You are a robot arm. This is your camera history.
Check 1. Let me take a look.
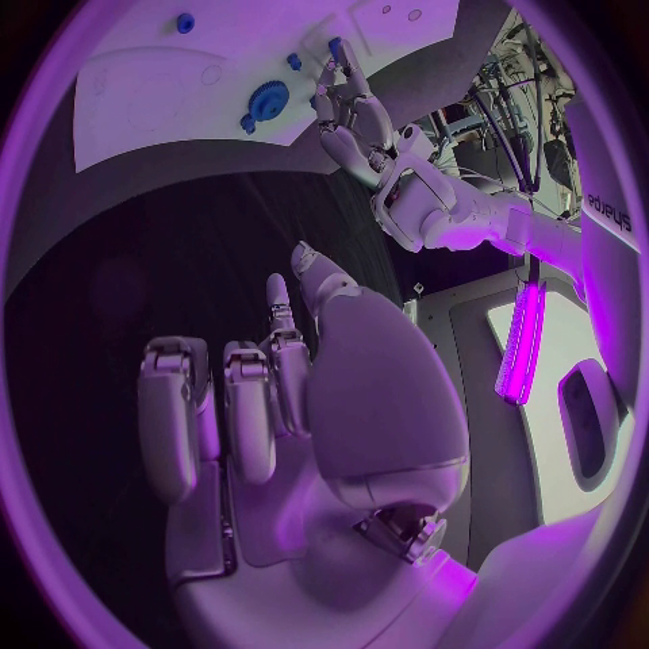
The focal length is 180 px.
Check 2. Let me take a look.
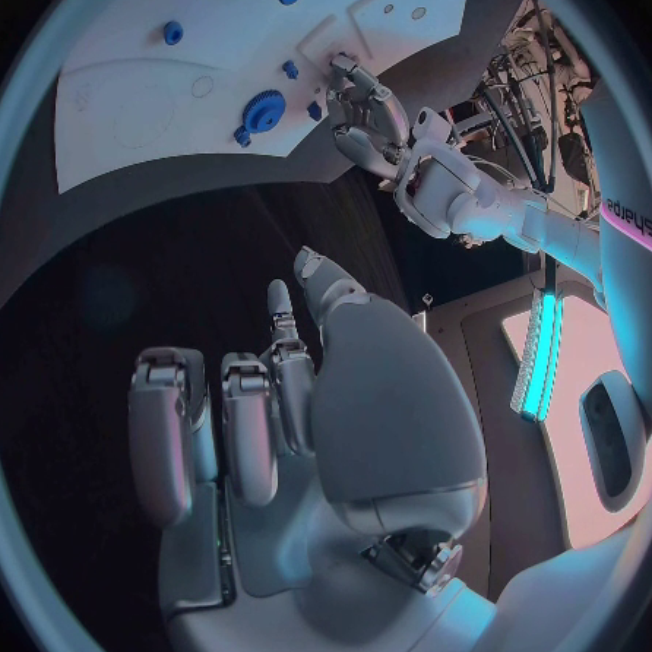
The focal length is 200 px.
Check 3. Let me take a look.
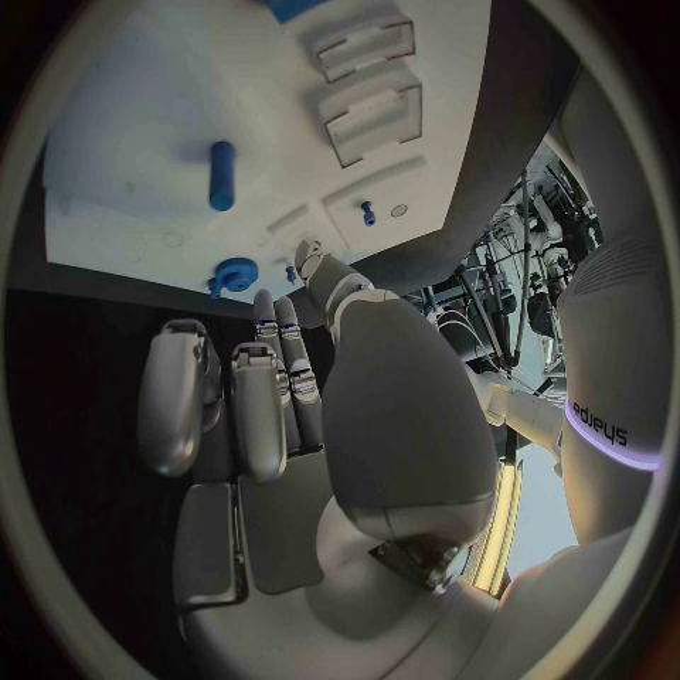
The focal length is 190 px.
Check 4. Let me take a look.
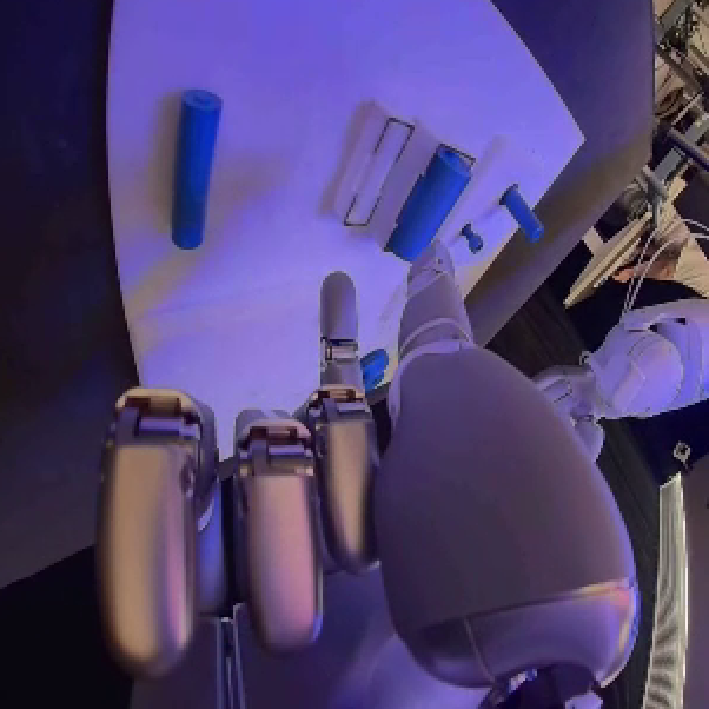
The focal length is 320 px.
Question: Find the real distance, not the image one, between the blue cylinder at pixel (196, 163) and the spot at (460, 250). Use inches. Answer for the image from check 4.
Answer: 9.7

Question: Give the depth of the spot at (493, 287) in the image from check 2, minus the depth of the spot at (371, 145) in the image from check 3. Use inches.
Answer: 81.0

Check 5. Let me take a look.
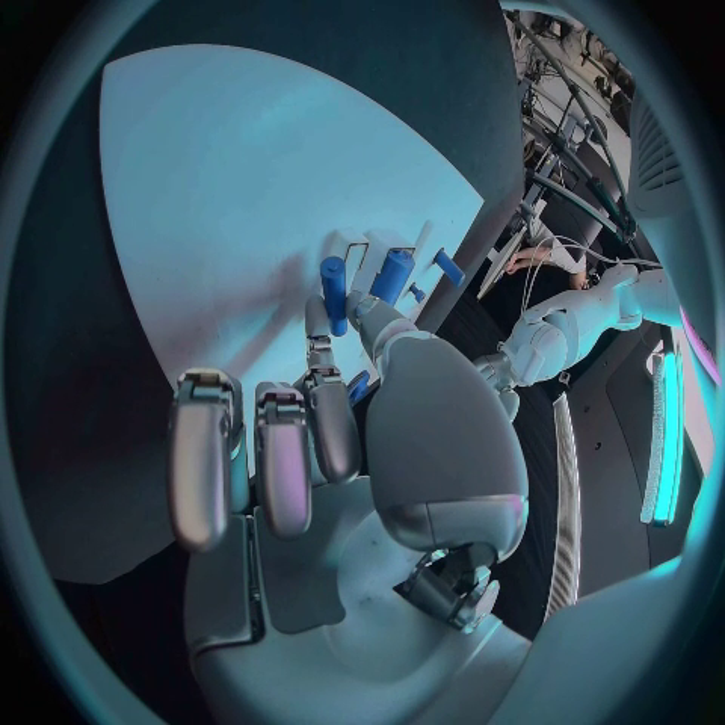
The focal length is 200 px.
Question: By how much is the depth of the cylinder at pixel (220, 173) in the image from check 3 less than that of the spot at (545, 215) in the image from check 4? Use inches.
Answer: 11.1

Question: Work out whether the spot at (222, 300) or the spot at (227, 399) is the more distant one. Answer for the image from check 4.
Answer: spot at (227, 399)

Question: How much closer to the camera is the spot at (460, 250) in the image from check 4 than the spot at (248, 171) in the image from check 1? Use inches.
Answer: 2.4

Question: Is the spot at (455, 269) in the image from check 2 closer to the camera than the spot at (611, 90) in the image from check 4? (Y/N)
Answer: N

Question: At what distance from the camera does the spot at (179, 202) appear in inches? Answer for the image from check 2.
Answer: 10.0

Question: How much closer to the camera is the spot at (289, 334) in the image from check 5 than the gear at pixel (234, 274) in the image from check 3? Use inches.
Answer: 3.2

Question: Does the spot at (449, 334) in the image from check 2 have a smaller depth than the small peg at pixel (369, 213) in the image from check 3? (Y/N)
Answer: N

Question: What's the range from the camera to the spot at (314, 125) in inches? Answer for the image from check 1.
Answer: 12.2

